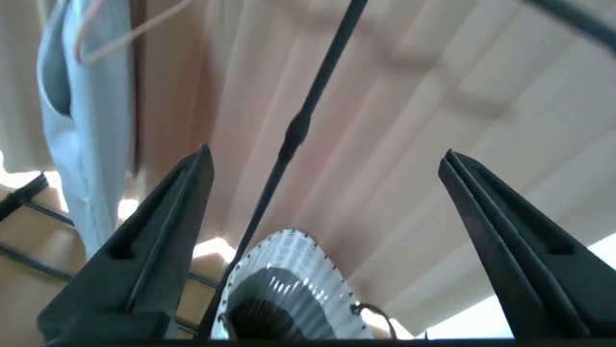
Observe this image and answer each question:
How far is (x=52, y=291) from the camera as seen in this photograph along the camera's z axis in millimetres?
875
